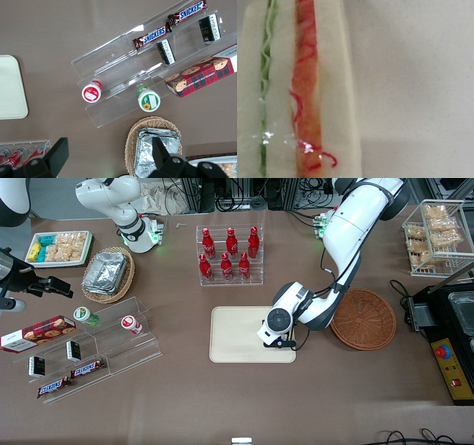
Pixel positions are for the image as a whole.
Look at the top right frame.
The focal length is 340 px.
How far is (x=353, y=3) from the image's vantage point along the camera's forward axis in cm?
16.7

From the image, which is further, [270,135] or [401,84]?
[401,84]

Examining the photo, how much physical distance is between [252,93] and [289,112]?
19 mm

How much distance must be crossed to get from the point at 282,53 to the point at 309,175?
56mm

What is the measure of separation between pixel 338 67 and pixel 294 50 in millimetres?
21

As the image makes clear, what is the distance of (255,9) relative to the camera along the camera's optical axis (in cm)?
15.9

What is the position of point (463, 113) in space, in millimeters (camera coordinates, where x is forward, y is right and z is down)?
(186, 59, 14)

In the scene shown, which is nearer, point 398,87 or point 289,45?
point 289,45

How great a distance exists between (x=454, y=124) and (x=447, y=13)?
0.062m

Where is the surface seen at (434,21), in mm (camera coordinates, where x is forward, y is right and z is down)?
(168, 39, -33)

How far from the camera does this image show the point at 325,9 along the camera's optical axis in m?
0.152

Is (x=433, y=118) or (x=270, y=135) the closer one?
(x=270, y=135)

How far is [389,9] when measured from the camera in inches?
6.59

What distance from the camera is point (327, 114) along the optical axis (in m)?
0.138

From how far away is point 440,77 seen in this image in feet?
0.587

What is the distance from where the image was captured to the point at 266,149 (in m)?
0.131

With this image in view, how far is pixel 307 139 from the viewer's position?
132 mm
